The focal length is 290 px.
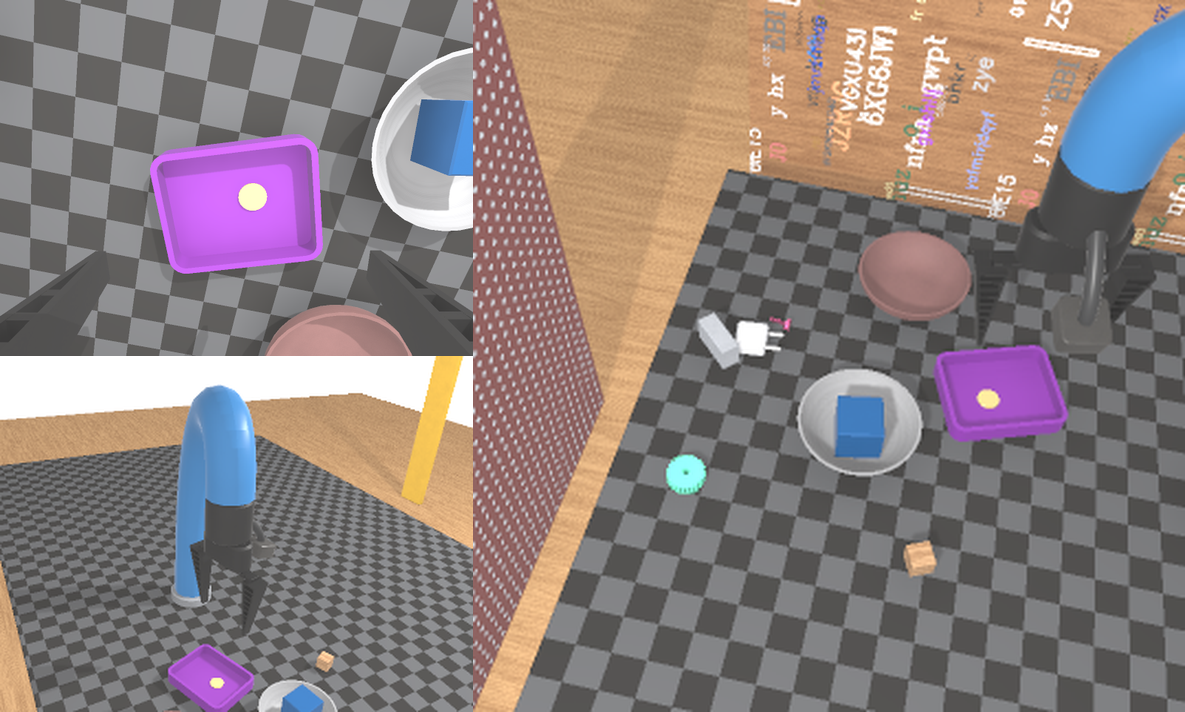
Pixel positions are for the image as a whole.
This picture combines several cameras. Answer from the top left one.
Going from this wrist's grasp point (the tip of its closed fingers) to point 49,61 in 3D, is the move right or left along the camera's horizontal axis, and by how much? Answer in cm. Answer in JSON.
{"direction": "left", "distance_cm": 14.0}

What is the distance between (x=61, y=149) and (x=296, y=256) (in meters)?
0.21

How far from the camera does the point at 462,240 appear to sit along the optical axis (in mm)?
255

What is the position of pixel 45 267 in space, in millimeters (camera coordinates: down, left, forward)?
(82, 175, 268)

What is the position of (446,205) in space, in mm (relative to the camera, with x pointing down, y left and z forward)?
(21, -165, 230)

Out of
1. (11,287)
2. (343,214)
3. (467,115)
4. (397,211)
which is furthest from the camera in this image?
(11,287)

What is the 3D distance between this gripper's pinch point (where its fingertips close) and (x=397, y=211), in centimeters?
15.7

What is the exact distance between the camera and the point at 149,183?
0.24m

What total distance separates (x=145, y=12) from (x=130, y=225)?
16.9 cm

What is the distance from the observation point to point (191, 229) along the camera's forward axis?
0.25 m

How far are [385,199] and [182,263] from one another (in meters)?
0.17

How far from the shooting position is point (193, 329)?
0.28m

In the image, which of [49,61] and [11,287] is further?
[11,287]

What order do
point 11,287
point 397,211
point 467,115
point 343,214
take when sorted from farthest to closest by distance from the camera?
point 11,287 > point 343,214 > point 397,211 > point 467,115

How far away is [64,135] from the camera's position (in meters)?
0.23

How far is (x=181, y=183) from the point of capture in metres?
0.24

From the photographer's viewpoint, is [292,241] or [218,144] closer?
[218,144]

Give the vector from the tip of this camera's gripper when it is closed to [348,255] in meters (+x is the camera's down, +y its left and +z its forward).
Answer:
(0.036, -0.099, 0.148)

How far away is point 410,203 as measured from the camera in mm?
227

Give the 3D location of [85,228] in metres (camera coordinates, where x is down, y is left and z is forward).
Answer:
(0.044, 0.133, 0.257)

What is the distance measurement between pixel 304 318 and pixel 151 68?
23.1 cm

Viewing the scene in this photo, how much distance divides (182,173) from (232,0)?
0.13m

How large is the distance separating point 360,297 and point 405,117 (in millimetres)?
166

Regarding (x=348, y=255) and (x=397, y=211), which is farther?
(x=348, y=255)

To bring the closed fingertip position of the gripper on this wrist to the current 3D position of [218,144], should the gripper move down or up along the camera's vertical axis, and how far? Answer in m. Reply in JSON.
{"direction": "up", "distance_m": 0.060}

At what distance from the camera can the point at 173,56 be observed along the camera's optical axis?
8.54 inches

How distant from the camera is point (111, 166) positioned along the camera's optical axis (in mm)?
241
